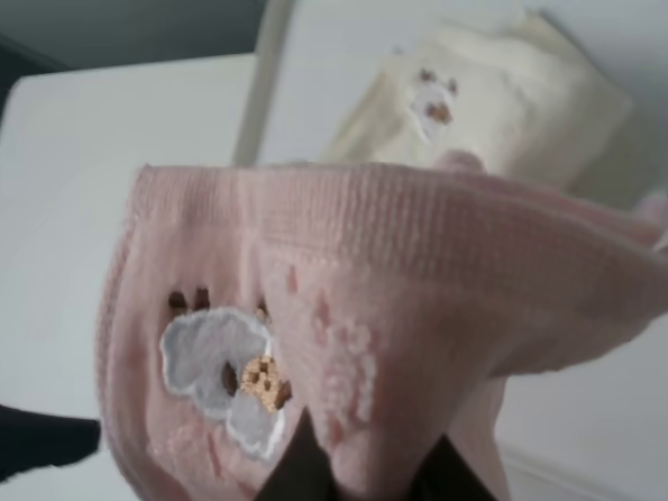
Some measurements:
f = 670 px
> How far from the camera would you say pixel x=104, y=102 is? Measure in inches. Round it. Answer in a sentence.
The range from the camera to pixel x=104, y=102 is 23 in.
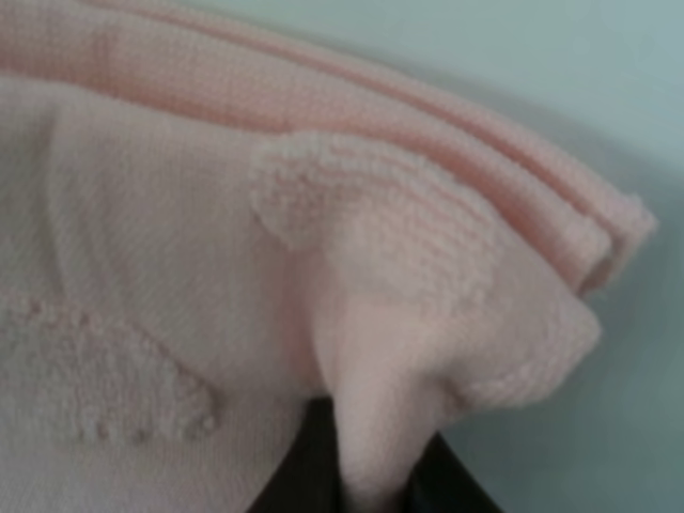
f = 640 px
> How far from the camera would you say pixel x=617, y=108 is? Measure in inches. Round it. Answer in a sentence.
The range from the camera to pixel x=617, y=108 is 4 in.
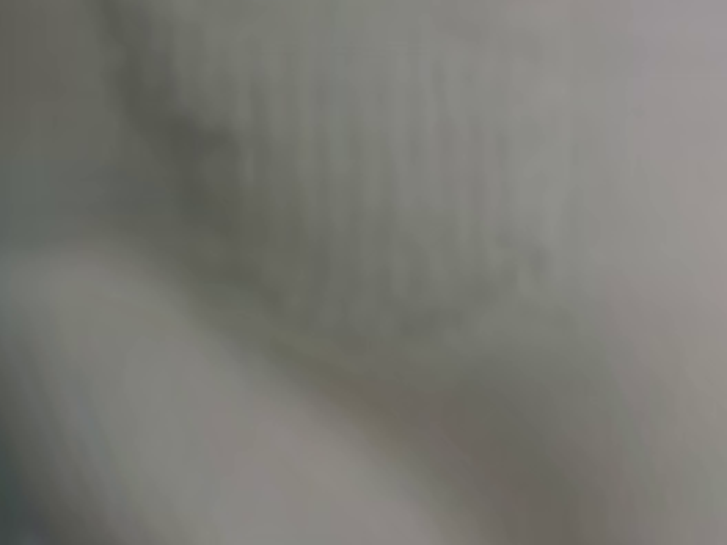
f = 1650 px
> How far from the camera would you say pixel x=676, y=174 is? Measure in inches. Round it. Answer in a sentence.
The range from the camera to pixel x=676, y=174 is 5 in.
